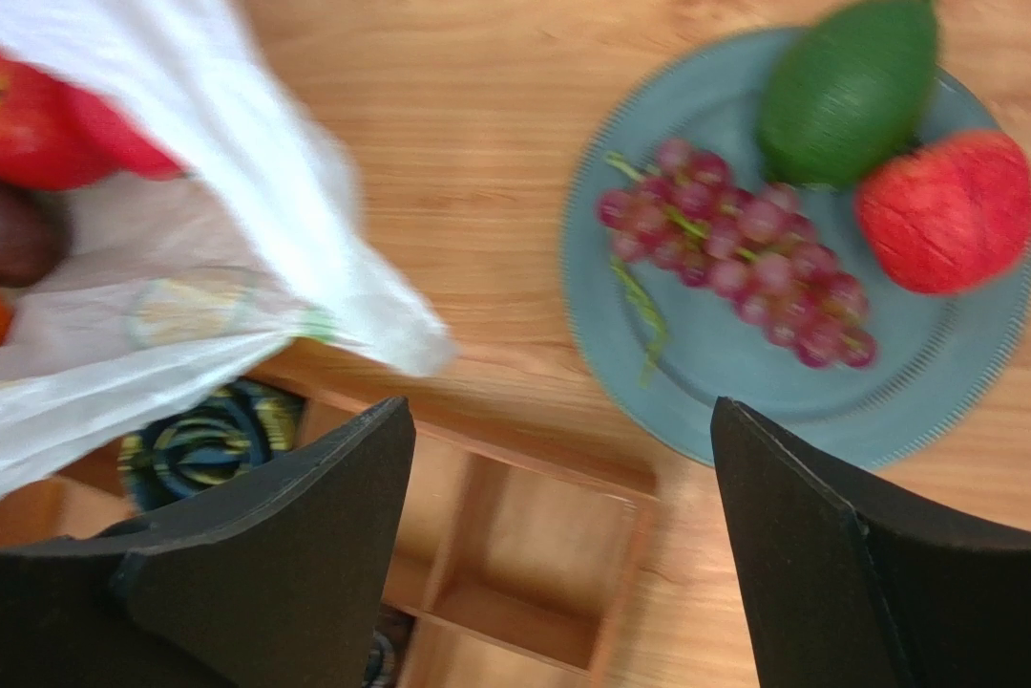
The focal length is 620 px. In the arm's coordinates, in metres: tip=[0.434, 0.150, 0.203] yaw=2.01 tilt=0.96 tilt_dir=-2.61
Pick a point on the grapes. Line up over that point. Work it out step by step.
Grapes: at (741, 267)
Going straight down, the gripper lands at: (607, 397)
Error right in the picture ≈ 0.063 m
Error up in the picture ≈ 0.058 m
Picture right, in the arm's axes = (cos(yaw), sin(yaw)) = (cos(2.01), sin(2.01)) = (-0.425, 0.905)
Picture up, in the arm's axes = (-sin(yaw), cos(yaw)) = (-0.905, -0.425)
Move = error right × picture right + error up × picture up = 0.063 × (-0.425, 0.905) + 0.058 × (-0.905, -0.425) = (-0.079, 0.032) m
New position = tip + move = (0.434, 0.150) + (-0.079, 0.032) = (0.355, 0.182) m
Distance to move = √((-0.079)² + 0.032²) = 0.085 m
Lined up already (within 0.02 m)? 0.085 ≥ 0.02, so no
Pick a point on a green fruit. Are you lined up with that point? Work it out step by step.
Green fruit: at (848, 86)
Going straight down, the gripper lands at: (607, 397)
Error right in the picture ≈ 0.102 m
Error up in the picture ≈ 0.122 m
Picture right, in the arm's axes = (cos(yaw), sin(yaw)) = (cos(2.01), sin(2.01)) = (-0.425, 0.905)
Picture up, in the arm's axes = (-sin(yaw), cos(yaw)) = (-0.905, -0.425)
Move = error right × picture right + error up × picture up = 0.102 × (-0.425, 0.905) + 0.122 × (-0.905, -0.425) = (-0.154, 0.040) m
New position = tip + move = (0.434, 0.150) + (-0.154, 0.040) = (0.280, 0.190) m
Distance to move = √((-0.154)² + 0.040²) = 0.159 m
Lined up (within 0.02 m)? 0.159 ≥ 0.02, so no
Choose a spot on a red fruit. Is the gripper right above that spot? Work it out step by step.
Red fruit: at (948, 208)
Going straight down, the gripper lands at: (607, 397)
Error right in the picture ≈ 0.139 m
Error up in the picture ≈ 0.074 m
Picture right, in the arm's axes = (cos(yaw), sin(yaw)) = (cos(2.01), sin(2.01)) = (-0.425, 0.905)
Picture up, in the arm's axes = (-sin(yaw), cos(yaw)) = (-0.905, -0.425)
Move = error right × picture right + error up × picture up = 0.139 × (-0.425, 0.905) + 0.074 × (-0.905, -0.425) = (-0.126, 0.094) m
New position = tip + move = (0.434, 0.150) + (-0.126, 0.094) = (0.308, 0.244) m
Distance to move = √((-0.126)² + 0.094²) = 0.157 m
Lined up (within 0.02 m)? 0.157 ≥ 0.02, so no
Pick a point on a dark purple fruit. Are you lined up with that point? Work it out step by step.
Dark purple fruit: at (2, 230)
Going straight down, the gripper lands at: (607, 397)
Error right in the picture ≈ -0.331 m
Error up in the picture ≈ 0.093 m
Picture right, in the arm's axes = (cos(yaw), sin(yaw)) = (cos(2.01), sin(2.01)) = (-0.425, 0.905)
Picture up, in the arm's axes = (-sin(yaw), cos(yaw)) = (-0.905, -0.425)
Move = error right × picture right + error up × picture up = -0.331 × (-0.425, 0.905) + 0.093 × (-0.905, -0.425) = (0.057, -0.339) m
New position = tip + move = (0.434, 0.150) + (0.057, -0.339) = (0.491, -0.189) m
Distance to move = √(0.057² + (-0.339)²) = 0.344 m
Lined up (within 0.02 m)? 0.344 ≥ 0.02, so no
